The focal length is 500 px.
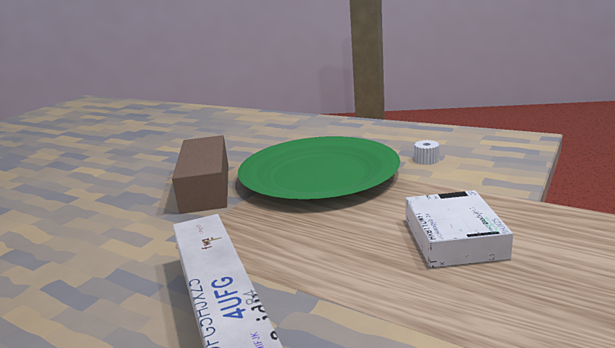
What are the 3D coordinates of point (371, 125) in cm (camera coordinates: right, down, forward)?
(10.2, -7.7, 78.8)

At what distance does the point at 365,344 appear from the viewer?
1.131ft

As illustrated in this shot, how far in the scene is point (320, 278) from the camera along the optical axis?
16.53 inches

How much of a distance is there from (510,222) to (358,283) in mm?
174

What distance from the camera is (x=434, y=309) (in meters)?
0.37

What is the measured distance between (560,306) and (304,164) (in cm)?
36.0

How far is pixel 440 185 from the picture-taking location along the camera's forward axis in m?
0.57

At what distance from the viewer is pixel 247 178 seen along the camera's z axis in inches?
23.38

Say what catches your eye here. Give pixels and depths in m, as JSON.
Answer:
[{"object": "gear", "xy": [426, 152], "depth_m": 0.619}, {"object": "box", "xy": [457, 229], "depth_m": 0.424}, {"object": "plate", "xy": [318, 167], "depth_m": 0.635}]

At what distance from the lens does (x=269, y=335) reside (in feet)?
0.99

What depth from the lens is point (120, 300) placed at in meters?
0.42

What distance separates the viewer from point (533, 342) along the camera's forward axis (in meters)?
0.33

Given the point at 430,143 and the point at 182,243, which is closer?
the point at 182,243

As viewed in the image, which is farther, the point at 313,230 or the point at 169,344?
the point at 313,230

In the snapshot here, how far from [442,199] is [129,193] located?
0.38 m

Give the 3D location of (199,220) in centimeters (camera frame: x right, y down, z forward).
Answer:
(-9.8, 4.2, 45.1)

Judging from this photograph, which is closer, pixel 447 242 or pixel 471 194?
pixel 447 242

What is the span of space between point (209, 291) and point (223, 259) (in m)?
0.04
